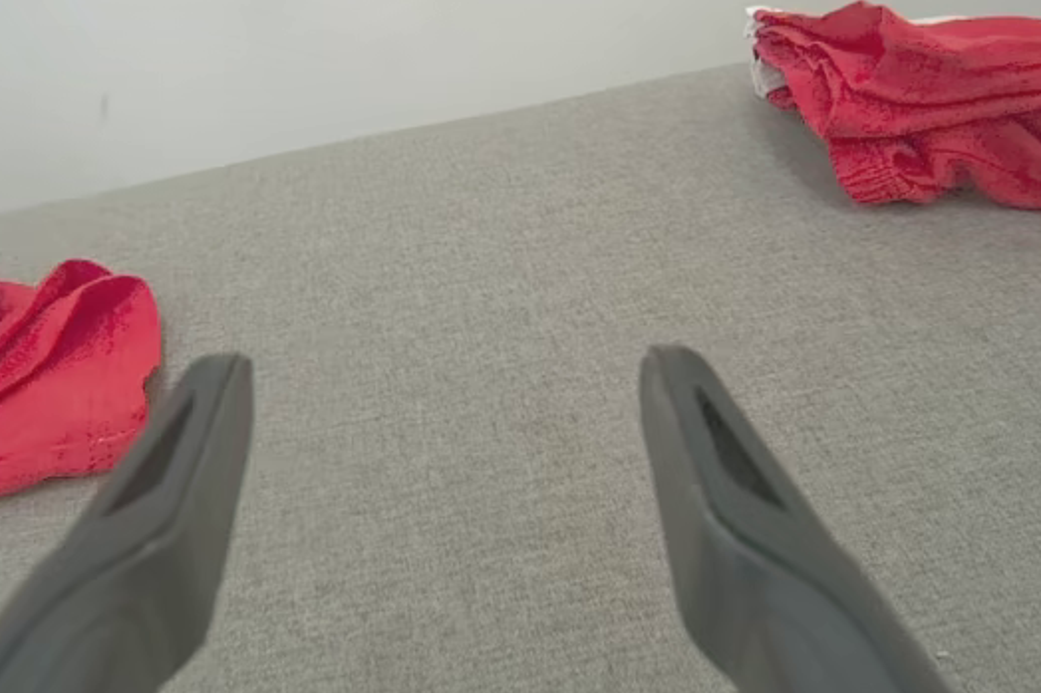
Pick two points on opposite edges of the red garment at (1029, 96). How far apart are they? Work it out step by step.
Physical size ≈ 6.0 cm
Edges: (1019, 205), (1037, 21)
Size in the image = √((1037 − 1019)² + (205 − 21)²) = 185 px
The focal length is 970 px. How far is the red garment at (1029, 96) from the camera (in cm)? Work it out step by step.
Distance from the camera = focal length × physical size / size in the image = 970 × 6.0 / 185 = 31.5 cm
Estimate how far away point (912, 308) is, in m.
0.290
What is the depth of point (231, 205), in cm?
42.1
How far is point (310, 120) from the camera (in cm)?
63.9
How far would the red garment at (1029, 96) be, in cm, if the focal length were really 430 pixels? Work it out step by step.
Distance from the camera = focal length × physical size / size in the image = 430 × 6.0 / 185 = 13.9 cm
